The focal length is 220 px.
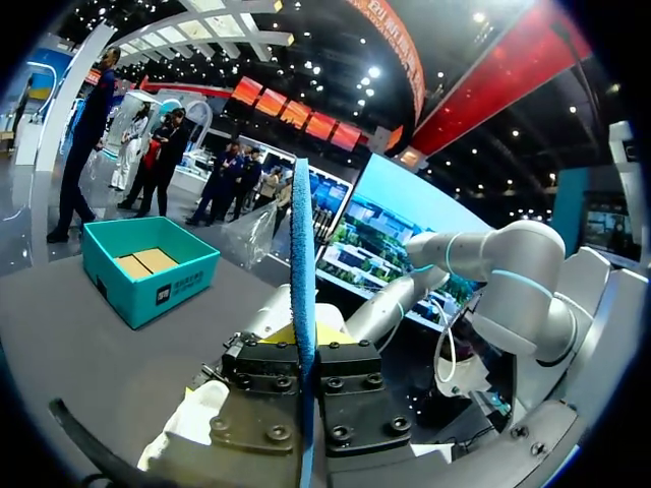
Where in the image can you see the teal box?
(154,268)

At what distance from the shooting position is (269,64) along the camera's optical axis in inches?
169.39

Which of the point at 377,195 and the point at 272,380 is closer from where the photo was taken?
the point at 272,380

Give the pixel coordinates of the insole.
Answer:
(302, 255)

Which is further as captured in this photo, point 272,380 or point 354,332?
point 354,332

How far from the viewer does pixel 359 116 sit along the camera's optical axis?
17.304 ft

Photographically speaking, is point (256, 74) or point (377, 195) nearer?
point (377, 195)

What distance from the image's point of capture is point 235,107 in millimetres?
4992

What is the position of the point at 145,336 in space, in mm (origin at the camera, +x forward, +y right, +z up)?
(345, -400, -215)

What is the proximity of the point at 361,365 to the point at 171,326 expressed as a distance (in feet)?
1.804

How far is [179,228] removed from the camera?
657 mm

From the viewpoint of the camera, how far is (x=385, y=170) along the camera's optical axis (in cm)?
206.8

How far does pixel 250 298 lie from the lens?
763mm

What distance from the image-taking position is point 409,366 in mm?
2029

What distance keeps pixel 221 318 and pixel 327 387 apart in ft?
2.001

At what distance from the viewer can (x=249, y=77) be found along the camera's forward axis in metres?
4.787

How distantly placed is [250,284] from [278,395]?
2.806 feet

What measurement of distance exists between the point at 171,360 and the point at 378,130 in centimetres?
649.8

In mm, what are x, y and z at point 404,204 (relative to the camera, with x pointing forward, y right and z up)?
(2058, 878, 394)
